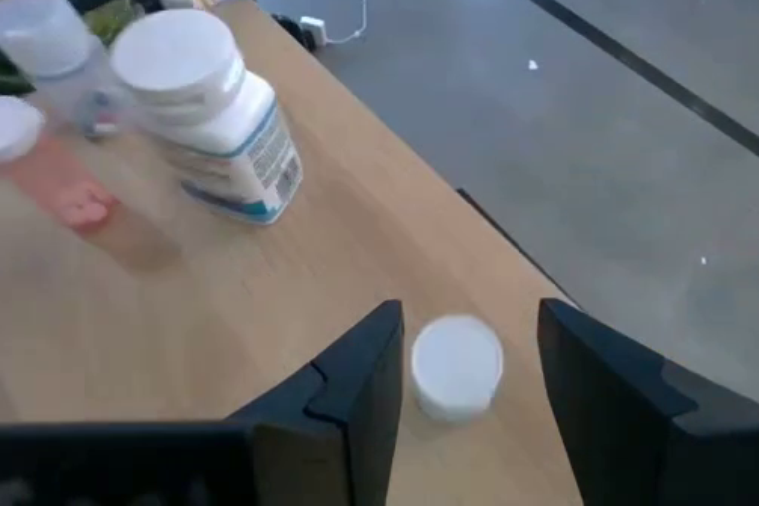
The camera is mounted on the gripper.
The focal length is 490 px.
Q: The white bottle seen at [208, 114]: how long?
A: 8.9 cm
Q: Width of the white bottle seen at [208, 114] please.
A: 4.7 cm
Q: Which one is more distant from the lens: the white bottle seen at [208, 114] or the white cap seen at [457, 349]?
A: The white bottle
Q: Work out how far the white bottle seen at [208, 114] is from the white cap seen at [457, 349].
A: 11.4 cm
